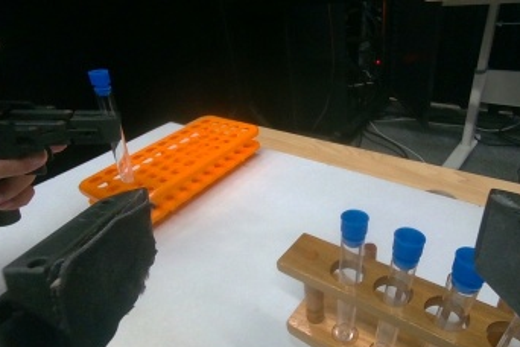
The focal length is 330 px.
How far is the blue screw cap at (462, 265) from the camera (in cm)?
15.8
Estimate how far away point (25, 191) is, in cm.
31.0
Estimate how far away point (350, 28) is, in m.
1.847
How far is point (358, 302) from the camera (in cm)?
19.6
